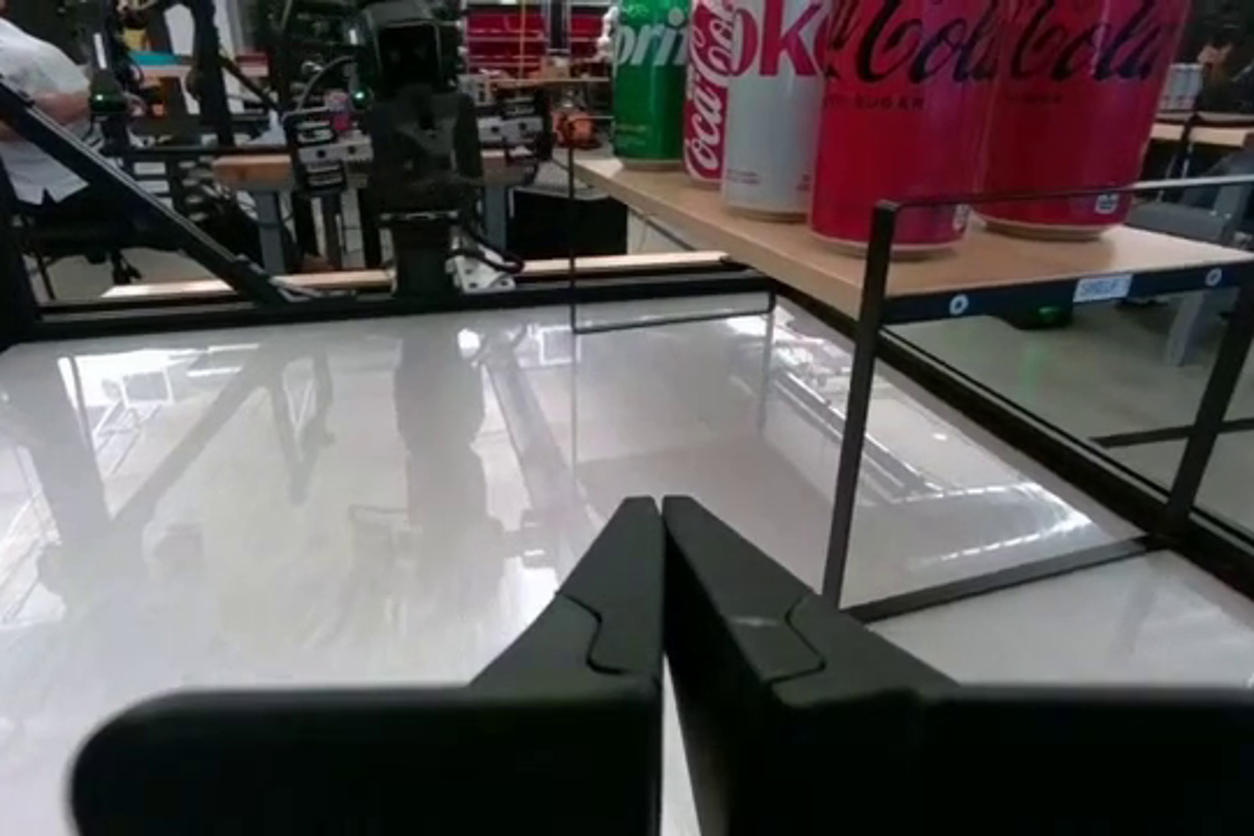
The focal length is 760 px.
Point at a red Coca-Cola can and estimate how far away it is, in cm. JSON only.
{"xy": [911, 59], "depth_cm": 27.5}
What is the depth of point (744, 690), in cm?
6.6
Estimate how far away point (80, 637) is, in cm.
33.2
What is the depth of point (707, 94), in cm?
46.0
